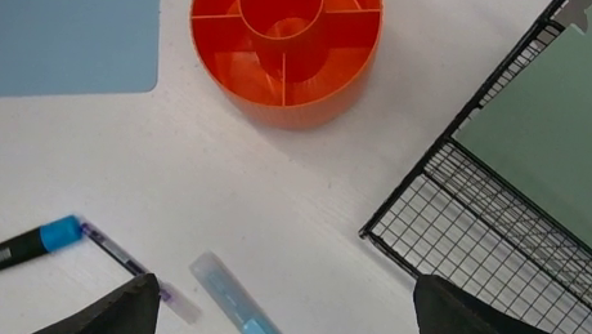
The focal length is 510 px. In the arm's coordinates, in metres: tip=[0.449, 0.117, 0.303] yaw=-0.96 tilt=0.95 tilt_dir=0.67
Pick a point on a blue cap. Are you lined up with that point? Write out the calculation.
Blue cap: at (63, 231)
Where the gripper would land if lowered vertically: (318, 272)
Gap right in the picture ≈ -0.237 m
Gap up in the picture ≈ 0.039 m
Picture right, in the arm's axes = (cos(yaw), sin(yaw)) = (cos(-0.96), sin(-0.96)) = (0.574, -0.819)
Picture up, in the arm's axes = (-sin(yaw), cos(yaw)) = (0.819, 0.574)
Move = gap right × picture right + gap up × picture up = -0.237 × (0.574, -0.819) + 0.039 × (0.819, 0.574) = (-0.104, 0.216) m
Goal = tip + move = (0.449, 0.117) + (-0.104, 0.216) = (0.345, 0.333) m
Length of the move = √((-0.104)² + 0.216²) = 0.240 m
Lined up (within 0.02 m)? 0.240 ≥ 0.02, so no
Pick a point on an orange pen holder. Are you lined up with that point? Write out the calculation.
Orange pen holder: at (287, 8)
Where the gripper would land if lowered vertically: (318, 272)
Gap right in the picture ≈ -0.022 m
Gap up in the picture ≈ 0.223 m
Picture right, in the arm's axes = (cos(yaw), sin(yaw)) = (cos(-0.96), sin(-0.96)) = (0.574, -0.819)
Picture up, in the arm's axes = (-sin(yaw), cos(yaw)) = (0.819, 0.574)
Move = gap right × picture right + gap up × picture up = -0.022 × (0.574, -0.819) + 0.223 × (0.819, 0.574) = (0.170, 0.146) m
Goal = tip + move = (0.449, 0.117) + (0.170, 0.146) = (0.619, 0.263) m
Length of the move = √(0.170² + 0.146²) = 0.224 m
Lined up (within 0.02 m)? 0.224 ≥ 0.02, so no
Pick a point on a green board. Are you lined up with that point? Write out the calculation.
Green board: at (590, 133)
Where the gripper would land if lowered vertically: (318, 272)
Gap right in the picture ≈ 0.154 m
Gap up in the picture ≈ 0.077 m
Picture right, in the arm's axes = (cos(yaw), sin(yaw)) = (cos(-0.96), sin(-0.96)) = (0.574, -0.819)
Picture up, in the arm's axes = (-sin(yaw), cos(yaw)) = (0.819, 0.574)
Move = gap right × picture right + gap up × picture up = 0.154 × (0.574, -0.819) + 0.077 × (0.819, 0.574) = (0.151, -0.082) m
Goal = tip + move = (0.449, 0.117) + (0.151, -0.082) = (0.600, 0.035) m
Length of the move = √(0.151² + (-0.082)²) = 0.172 m
Lined up (within 0.02 m)? 0.172 ≥ 0.02, so no
